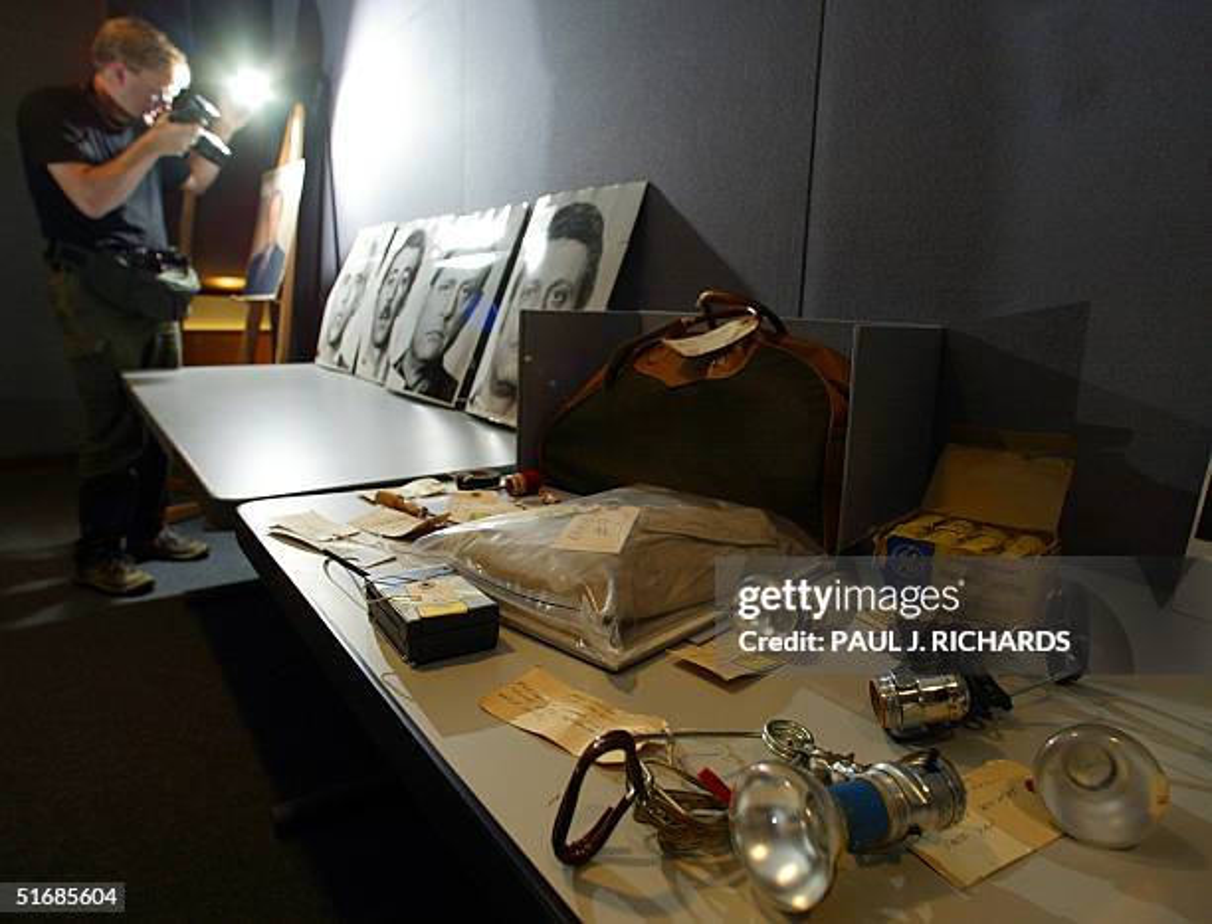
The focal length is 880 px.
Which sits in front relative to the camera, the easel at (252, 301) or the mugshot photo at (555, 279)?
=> mugshot photo
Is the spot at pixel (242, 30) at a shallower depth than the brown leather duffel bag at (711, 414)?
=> no
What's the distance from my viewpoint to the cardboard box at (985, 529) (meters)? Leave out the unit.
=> 1.047
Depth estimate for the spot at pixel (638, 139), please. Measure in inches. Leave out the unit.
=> 67.7
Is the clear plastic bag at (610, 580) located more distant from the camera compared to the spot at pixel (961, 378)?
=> no
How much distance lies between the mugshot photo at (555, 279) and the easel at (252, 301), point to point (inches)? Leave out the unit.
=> 78.3
